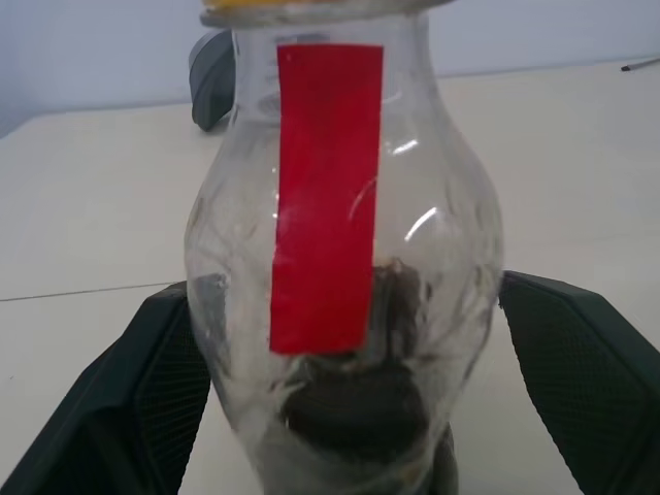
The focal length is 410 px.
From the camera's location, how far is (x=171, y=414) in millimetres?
67

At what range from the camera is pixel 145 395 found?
0.199ft

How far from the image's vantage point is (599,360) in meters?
0.065

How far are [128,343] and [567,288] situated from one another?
8.0 cm

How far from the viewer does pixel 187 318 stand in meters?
0.075

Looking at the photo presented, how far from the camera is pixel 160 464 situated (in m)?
0.063

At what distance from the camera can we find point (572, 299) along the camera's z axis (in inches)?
2.91

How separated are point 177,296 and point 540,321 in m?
0.070

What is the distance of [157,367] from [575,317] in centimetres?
7.1

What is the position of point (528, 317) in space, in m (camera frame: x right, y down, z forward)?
(0.041, 0.015, 0.085)

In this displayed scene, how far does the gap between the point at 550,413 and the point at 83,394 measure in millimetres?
80

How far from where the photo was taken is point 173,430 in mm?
68

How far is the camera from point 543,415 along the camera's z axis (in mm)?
78

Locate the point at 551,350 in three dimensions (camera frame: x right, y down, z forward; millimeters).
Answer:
(41, 20, 77)
